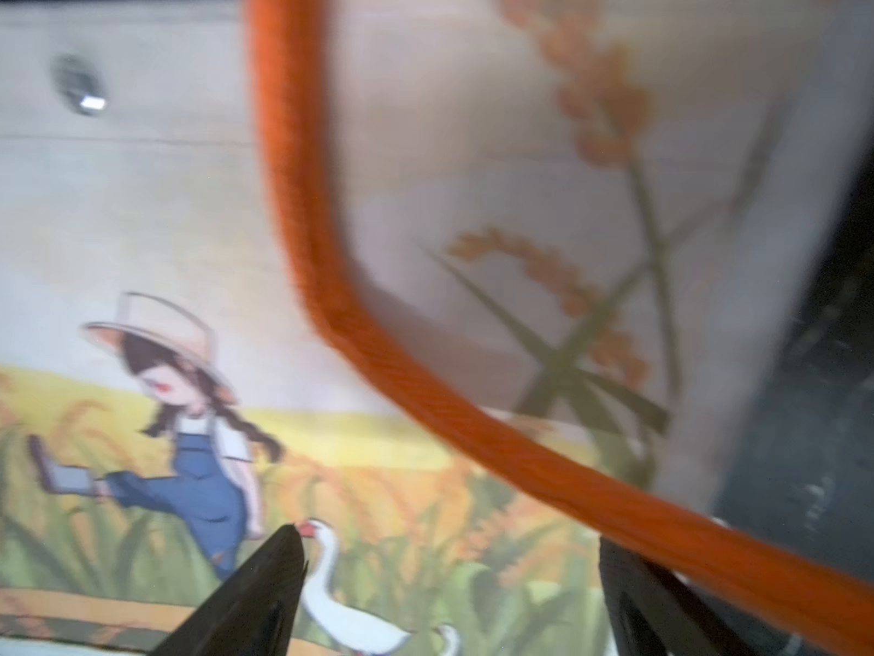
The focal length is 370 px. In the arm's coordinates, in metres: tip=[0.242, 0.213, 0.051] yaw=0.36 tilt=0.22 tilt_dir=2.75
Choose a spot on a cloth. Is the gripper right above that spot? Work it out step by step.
Cloth: pixel (198, 495)
Spot straight below the gripper: (466, 487)
Offset right in the picture: about -0.100 m
Offset up in the picture: about -0.017 m
Picture right, in the arm's axes = (cos(yaw), sin(yaw)) = (cos(0.36), sin(0.36)) = (0.936, 0.352)
Picture up, in the arm's axes = (-sin(yaw), cos(yaw)) = (-0.352, 0.936)
Move = offset right * picture right + offset up * picture up = -0.100 * (0.936, 0.352) + (-0.017) * (-0.352, 0.936) = (-0.088, -0.051) m
Goal = tip + move = (0.242, 0.213) + (-0.088, -0.051) = (0.154, 0.162) m
Distance to move = sqrt((-0.088)^2 + (-0.051)^2) = 0.102 m
Lined up (within 0.02 m)? 0.102 >= 0.02, so no
